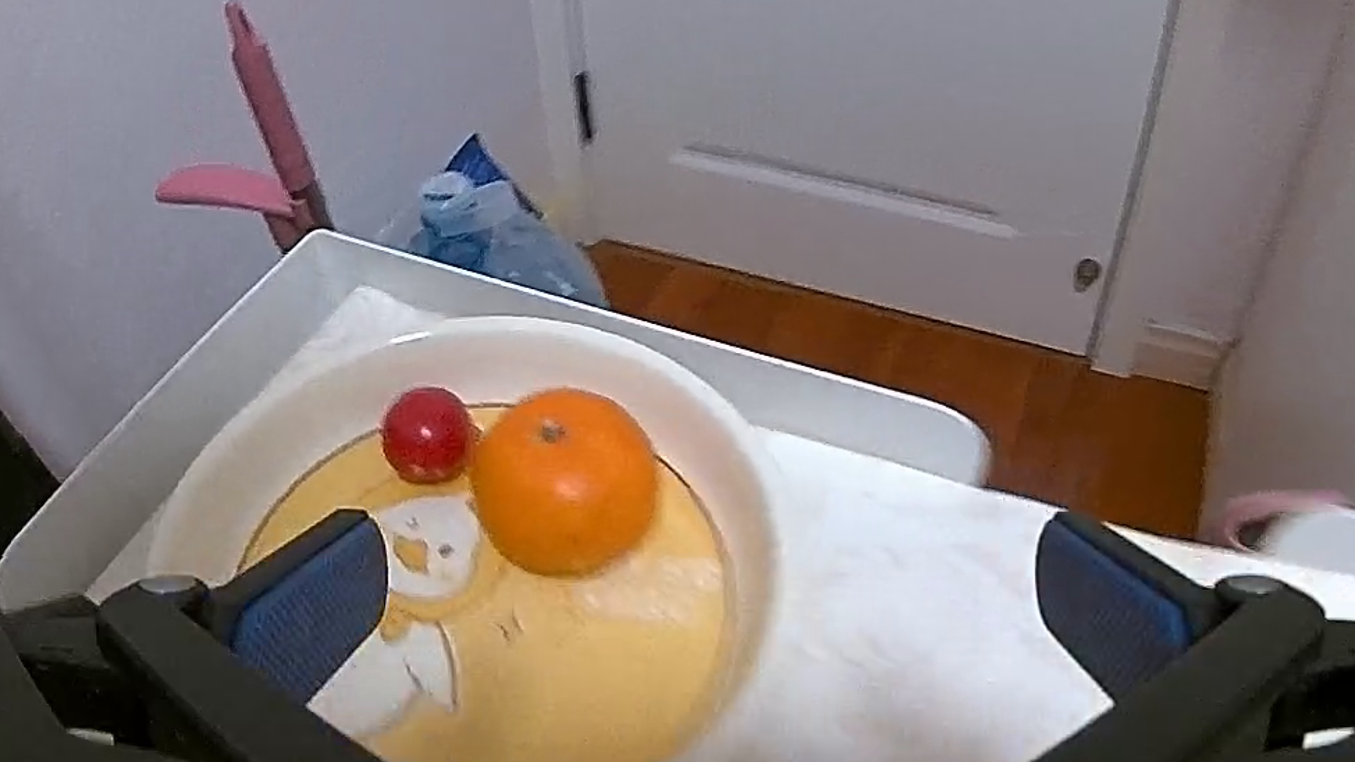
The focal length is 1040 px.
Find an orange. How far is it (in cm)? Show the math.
Pixel: (562, 473)
Opposite edges: (481, 523), (649, 439)
Size in pixels = sqrt((649 - 481)**2 + (523 - 439)**2) = 188 px
Physical size ~ 5.7 cm
Depth = focal length * physical size / size in pixels = 1040 * 5.7 / 188 = 31.5 cm
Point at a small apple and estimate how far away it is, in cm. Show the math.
Pixel: (430, 434)
Opposite edges: (429, 387), (429, 483)
Size in pixels = 483 - 387 = 96 px
Physical size ~ 3.2 cm
Depth = focal length * physical size / size in pixels = 1040 * 3.2 / 96 = 34.7 cm
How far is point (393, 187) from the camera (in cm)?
120.0
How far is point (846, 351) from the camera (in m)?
1.453
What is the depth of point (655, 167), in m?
1.499
